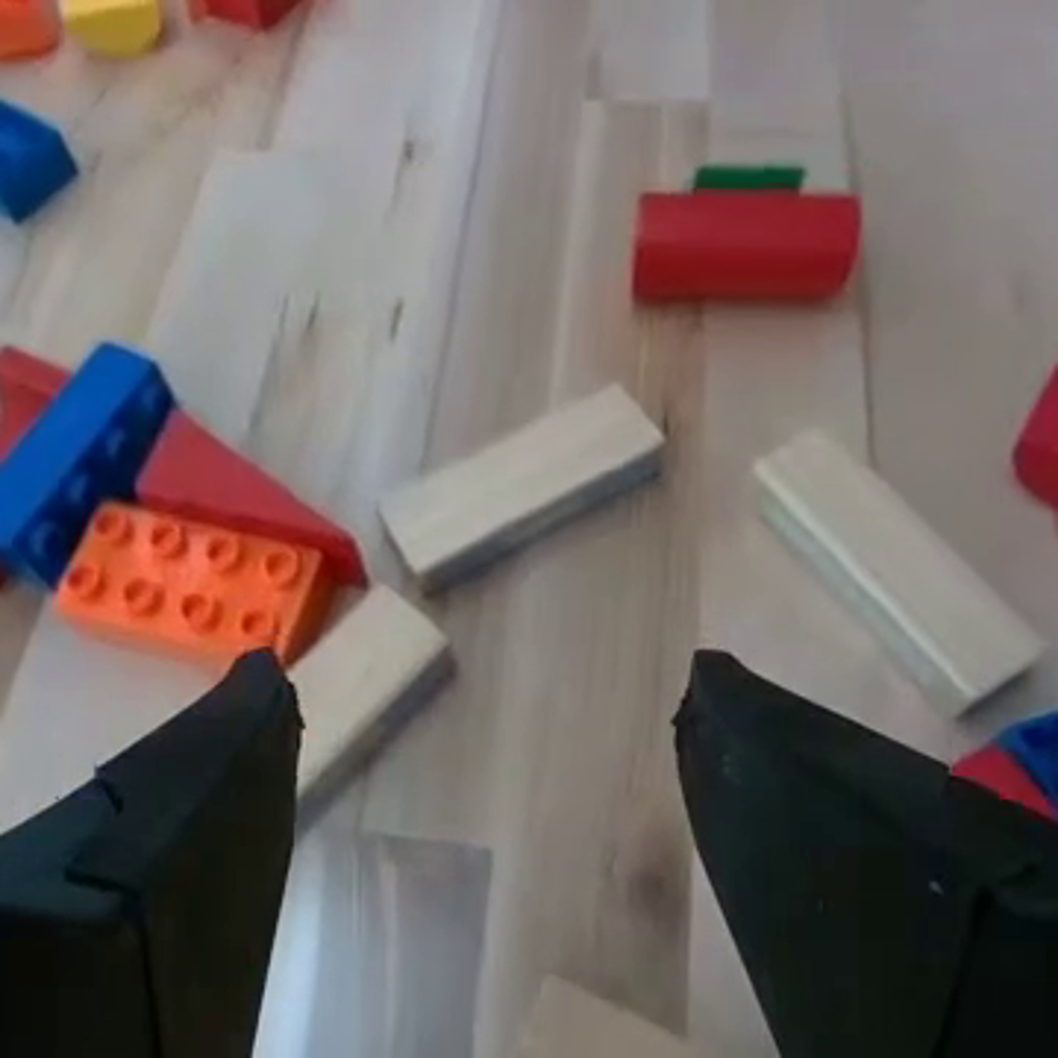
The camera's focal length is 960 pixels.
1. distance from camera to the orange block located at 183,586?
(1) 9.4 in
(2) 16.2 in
1
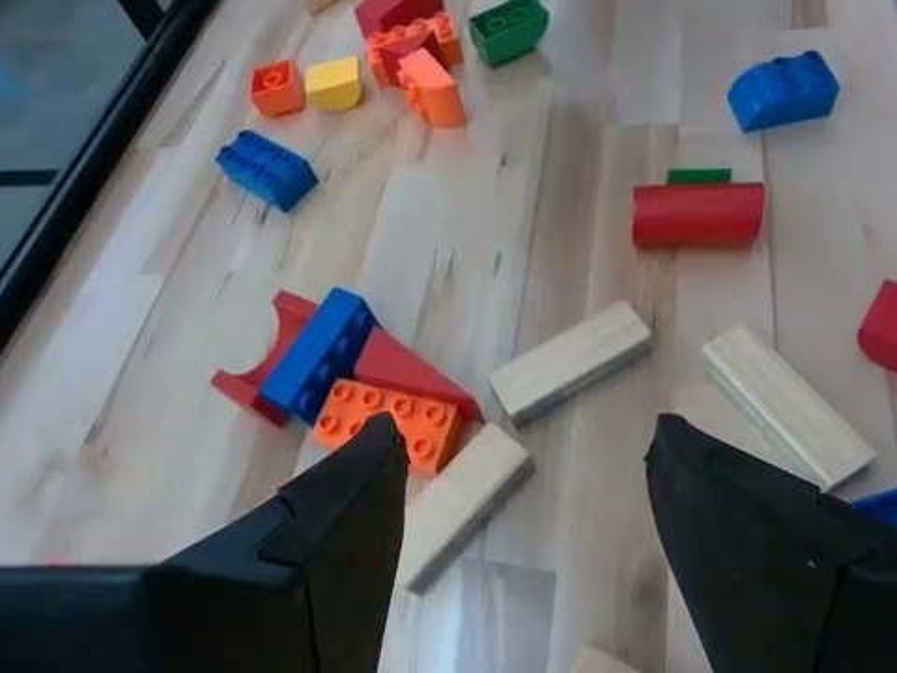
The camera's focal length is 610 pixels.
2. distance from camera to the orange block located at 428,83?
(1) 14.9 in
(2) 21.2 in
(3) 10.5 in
1
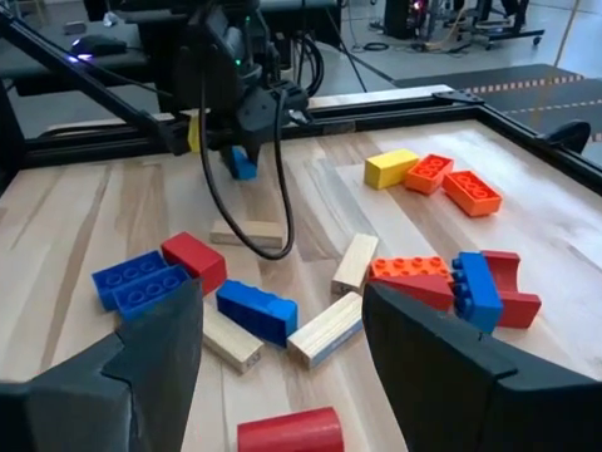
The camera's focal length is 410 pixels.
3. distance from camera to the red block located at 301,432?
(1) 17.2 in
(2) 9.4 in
2
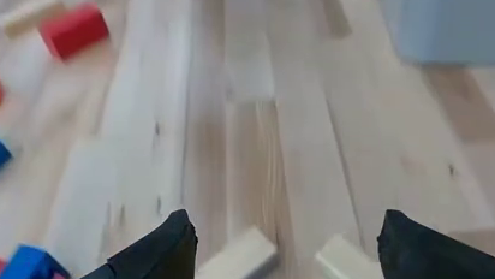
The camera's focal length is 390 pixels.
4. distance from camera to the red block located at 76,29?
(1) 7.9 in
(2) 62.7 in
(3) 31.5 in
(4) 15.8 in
4
